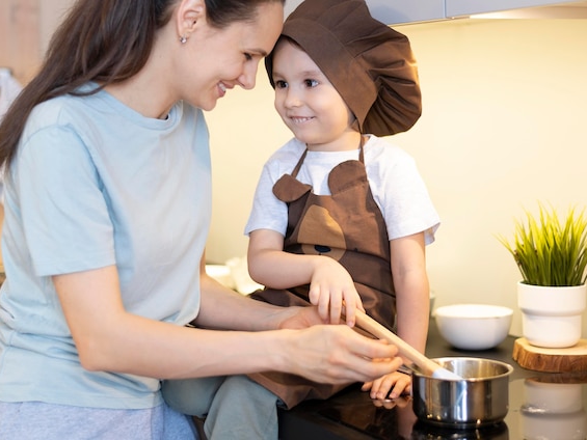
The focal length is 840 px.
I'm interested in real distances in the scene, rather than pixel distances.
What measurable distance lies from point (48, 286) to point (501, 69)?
3.08ft

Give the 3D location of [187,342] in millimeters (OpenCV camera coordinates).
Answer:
(-131, 152, 1042)

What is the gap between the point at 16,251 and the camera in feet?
3.71

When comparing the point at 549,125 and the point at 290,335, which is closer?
the point at 290,335

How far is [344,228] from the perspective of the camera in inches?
51.7

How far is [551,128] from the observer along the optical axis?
1.52 m

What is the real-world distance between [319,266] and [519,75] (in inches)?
23.8

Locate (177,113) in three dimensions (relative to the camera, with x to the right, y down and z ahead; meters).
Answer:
(-0.17, -0.16, 1.23)

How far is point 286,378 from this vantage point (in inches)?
46.1

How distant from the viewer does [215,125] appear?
239cm

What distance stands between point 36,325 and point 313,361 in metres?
0.37

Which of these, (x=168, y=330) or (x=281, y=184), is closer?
(x=168, y=330)

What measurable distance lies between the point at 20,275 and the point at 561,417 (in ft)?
2.46

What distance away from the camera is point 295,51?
132 centimetres

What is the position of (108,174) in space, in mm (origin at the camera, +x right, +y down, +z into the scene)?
(-236, -58, 1078)

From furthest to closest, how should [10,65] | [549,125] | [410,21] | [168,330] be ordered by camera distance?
[10,65] → [549,125] → [410,21] → [168,330]

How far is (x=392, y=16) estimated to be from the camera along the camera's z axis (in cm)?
130

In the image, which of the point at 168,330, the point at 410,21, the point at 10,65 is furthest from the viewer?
the point at 10,65

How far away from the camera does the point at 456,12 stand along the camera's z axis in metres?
1.16

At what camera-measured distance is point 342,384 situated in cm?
120

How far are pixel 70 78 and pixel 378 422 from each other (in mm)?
604

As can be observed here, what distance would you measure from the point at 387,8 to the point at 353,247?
1.23ft

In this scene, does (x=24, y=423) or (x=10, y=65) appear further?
(x=10, y=65)
